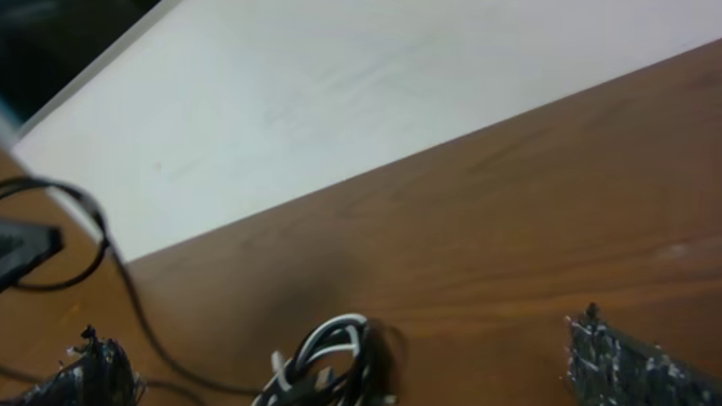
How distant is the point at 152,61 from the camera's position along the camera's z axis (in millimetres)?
691

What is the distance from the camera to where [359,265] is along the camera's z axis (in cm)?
47.9

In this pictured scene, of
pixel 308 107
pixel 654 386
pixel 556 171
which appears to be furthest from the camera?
pixel 308 107

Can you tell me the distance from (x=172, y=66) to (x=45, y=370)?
0.573 metres

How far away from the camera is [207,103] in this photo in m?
0.706

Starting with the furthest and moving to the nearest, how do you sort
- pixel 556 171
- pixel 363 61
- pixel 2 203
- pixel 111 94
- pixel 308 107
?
pixel 2 203 → pixel 111 94 → pixel 308 107 → pixel 363 61 → pixel 556 171

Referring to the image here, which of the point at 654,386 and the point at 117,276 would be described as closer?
the point at 654,386

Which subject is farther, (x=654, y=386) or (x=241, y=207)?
(x=241, y=207)

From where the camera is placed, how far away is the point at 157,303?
0.707 metres

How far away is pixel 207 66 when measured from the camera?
66.9 centimetres

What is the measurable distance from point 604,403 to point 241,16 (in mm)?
641

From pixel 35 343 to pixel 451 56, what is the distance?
0.961 m

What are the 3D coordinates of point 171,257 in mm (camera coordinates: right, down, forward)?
(-383, 111, 866)

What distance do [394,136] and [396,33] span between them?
14.4cm

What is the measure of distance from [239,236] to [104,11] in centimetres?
47.4

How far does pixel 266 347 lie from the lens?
1.465 feet

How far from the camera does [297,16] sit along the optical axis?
0.586 m

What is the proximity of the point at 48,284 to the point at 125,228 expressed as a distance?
19.5cm

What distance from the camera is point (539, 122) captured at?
525 mm

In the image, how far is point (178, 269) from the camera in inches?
30.70

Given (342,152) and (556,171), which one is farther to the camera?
(342,152)

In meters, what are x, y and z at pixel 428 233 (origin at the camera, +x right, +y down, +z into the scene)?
(0.070, 0.032, 0.461)

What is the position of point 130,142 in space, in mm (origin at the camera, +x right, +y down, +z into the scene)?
(-435, -114, 810)
